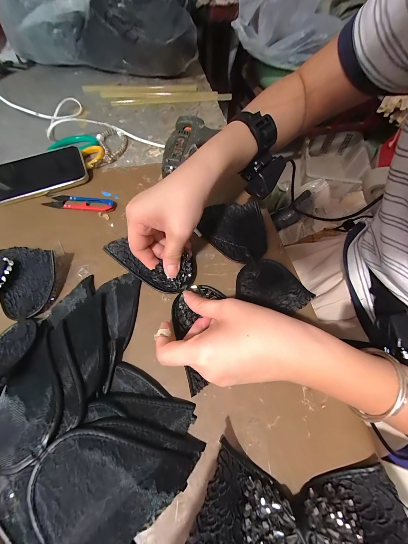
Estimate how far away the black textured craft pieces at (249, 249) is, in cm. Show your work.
Edges: (221, 203), (290, 315)
True span ≈ 17.3 cm
Span in pixels = √((290 − 221)² + (315 − 203)²) = 132 px
Focal length ≈ 210 px
Distance from the camera = focal length × true span / span in pixels = 210 × 17.3 / 132 = 27.5 cm
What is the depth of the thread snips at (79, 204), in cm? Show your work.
Edges: (43, 202), (115, 209)
True span ≈ 11.4 cm
Span in pixels = √((115 − 43)² + (209 − 202)²) = 72 px
Distance from the camera = focal length × true span / span in pixels = 210 × 11.4 / 72 = 33.2 cm
